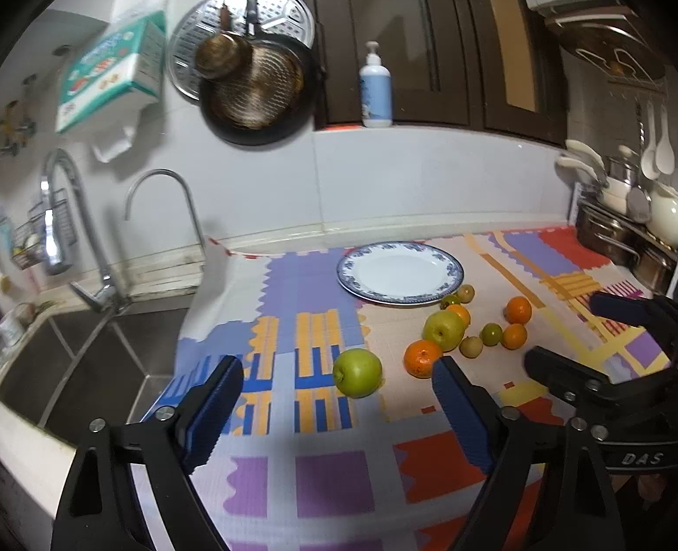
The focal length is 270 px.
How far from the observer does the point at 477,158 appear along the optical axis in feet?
1.616

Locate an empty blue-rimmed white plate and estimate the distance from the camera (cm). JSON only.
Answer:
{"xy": [399, 271], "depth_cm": 46.2}

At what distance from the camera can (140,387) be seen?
1.581 ft

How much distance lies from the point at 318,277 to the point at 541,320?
14.83 inches

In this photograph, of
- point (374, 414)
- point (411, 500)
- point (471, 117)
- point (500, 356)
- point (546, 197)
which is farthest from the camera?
point (546, 197)

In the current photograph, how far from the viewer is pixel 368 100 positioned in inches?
17.15

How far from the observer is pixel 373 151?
0.476 meters

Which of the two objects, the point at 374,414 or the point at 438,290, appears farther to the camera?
the point at 438,290

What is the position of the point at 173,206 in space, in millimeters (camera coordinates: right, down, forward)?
(-350, -150, 478)

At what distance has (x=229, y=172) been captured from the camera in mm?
465

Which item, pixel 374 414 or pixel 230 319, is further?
pixel 230 319

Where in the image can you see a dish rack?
[624,243]

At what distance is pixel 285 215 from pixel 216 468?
0.454 m

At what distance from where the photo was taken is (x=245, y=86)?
1.147 feet

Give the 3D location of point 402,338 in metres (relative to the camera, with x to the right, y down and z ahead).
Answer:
(0.080, 0.078, 0.323)

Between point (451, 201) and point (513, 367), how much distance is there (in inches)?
15.63

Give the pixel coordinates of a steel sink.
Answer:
[78,361]

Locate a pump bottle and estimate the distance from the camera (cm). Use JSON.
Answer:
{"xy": [376, 92], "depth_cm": 42.2}

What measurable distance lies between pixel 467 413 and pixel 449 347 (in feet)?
0.739

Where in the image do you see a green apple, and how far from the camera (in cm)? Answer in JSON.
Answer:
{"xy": [357, 372], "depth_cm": 23.5}

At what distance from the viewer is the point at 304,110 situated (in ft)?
1.324

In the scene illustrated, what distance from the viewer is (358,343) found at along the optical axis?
32.4 centimetres
